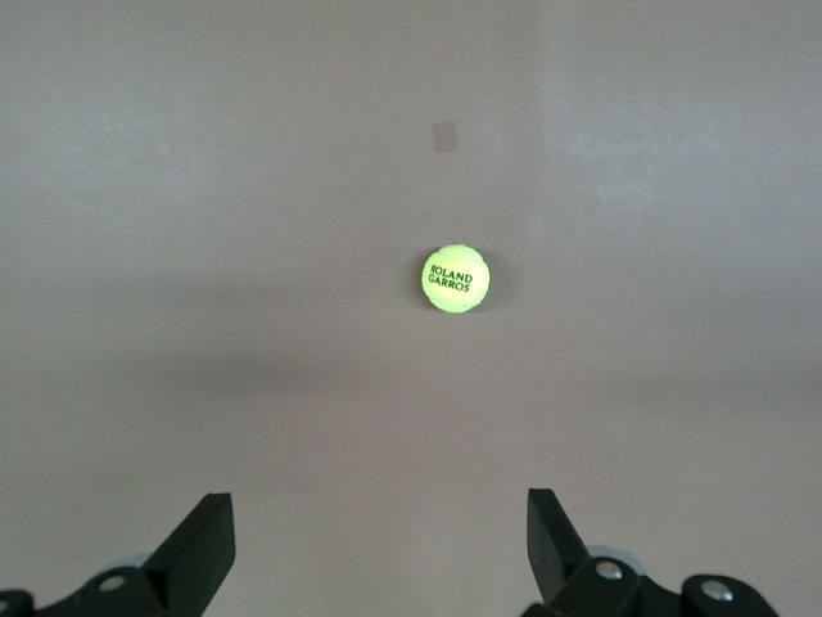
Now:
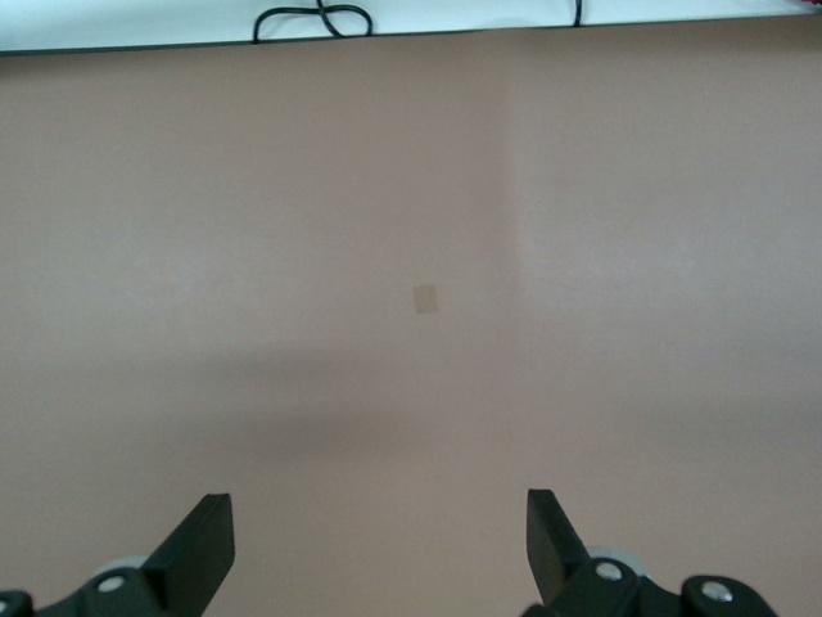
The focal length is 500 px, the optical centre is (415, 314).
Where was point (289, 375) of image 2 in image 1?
[299, 209]
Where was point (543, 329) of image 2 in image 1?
[562, 176]
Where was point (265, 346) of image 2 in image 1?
[274, 176]
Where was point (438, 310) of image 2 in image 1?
[457, 149]
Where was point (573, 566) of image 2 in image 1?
on the gripper
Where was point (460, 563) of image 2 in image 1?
[459, 401]
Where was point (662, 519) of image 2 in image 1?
[651, 368]
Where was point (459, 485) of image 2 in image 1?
[464, 327]
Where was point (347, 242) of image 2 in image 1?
[366, 67]
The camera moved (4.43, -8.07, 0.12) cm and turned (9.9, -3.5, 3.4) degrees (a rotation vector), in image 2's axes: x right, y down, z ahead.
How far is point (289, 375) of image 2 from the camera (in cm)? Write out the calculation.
Match in image 1: (299, 209)
Lens distortion: small
Corrected for the turn = (299, 209) rotated by (-9.9, 3.5, -3.4) degrees = (329, 303)
Disparity in y = 303 − 375 = -72 px
Pixels from centre = 303 − 314 = -11 px
Depth = (focal length × move down − pixels from centre × move ahead) ÷ disparity = (500 × (-8.07) − (-11) × 0.12) ÷ (-72) = (-4035 − (-1.32)) ÷ (-72) = -4033.68 ÷ (-72) = 56.0 cm
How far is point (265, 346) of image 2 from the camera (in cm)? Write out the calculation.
Match in image 1: (274, 176)
Lens distortion: small
Corrected for the turn = (274, 176) rotated by (-9.9, 3.5, -3.4) degrees = (305, 274)
Disparity in y = 274 − 346 = -72 px
Pixels from centre = 274 − 314 = -40 px
Depth = (focal length × move down − pixels from centre × move ahead) ÷ disparity = (500 × (-8.07) − (-40) × 0.12) ÷ (-72) = (-4035 − (-4.8)) ÷ (-72) = -4030.2 ÷ (-72) = 56.0 cm
